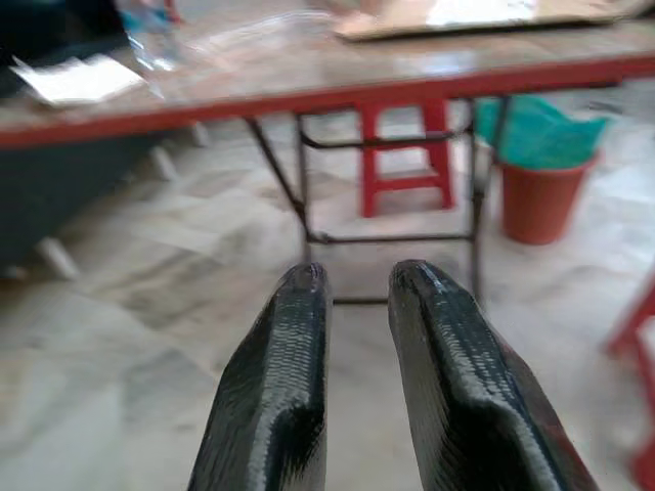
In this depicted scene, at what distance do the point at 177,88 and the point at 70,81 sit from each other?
0.167m

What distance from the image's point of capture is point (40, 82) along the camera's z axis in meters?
0.488

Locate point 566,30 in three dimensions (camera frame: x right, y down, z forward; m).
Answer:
(0.211, -0.194, 0.375)

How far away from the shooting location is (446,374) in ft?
0.200

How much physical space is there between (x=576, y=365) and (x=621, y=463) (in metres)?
0.189

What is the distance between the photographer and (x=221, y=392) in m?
0.063

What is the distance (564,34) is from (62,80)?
0.540 m

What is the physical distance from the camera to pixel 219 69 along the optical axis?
450 millimetres

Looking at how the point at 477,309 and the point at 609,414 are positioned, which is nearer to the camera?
the point at 477,309

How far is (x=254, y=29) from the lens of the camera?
0.618m

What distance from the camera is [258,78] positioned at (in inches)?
15.94

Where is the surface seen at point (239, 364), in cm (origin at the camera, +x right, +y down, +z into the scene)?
(-1.4, 1.9, 6.5)

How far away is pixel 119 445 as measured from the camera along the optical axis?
35.57 inches

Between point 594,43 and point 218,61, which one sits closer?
point 594,43

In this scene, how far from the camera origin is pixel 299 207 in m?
0.935

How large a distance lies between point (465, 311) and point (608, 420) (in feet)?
3.172

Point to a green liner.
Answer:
[542,138]

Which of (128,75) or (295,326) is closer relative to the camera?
(295,326)
